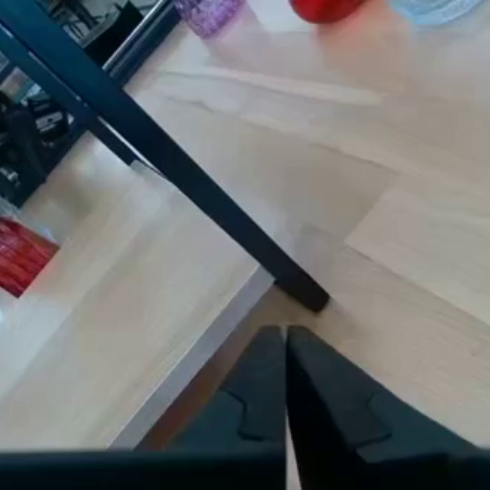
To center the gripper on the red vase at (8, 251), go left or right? left
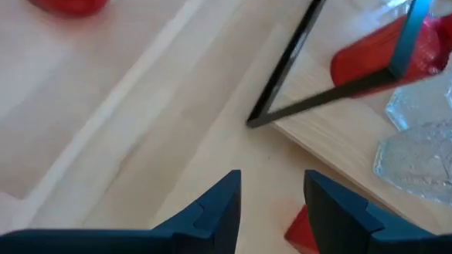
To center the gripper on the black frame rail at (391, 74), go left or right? right
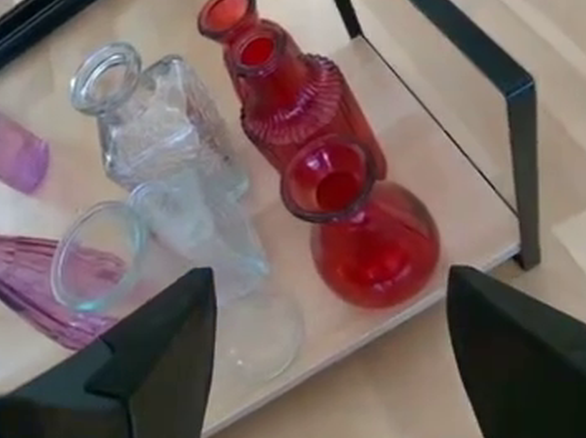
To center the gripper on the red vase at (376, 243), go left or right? right
